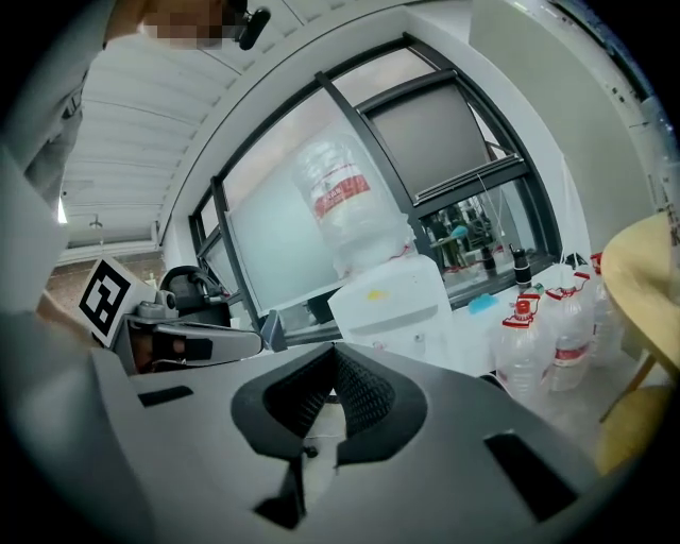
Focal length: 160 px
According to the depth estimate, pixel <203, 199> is 179.0 centimetres from the camera.
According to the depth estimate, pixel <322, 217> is 47.8 centimetres from the camera.
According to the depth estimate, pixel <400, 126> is 88.2 centimetres from the camera.
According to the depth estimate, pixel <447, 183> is 78.2 centimetres from the camera.
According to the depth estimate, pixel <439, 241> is 105.9 centimetres from the camera.
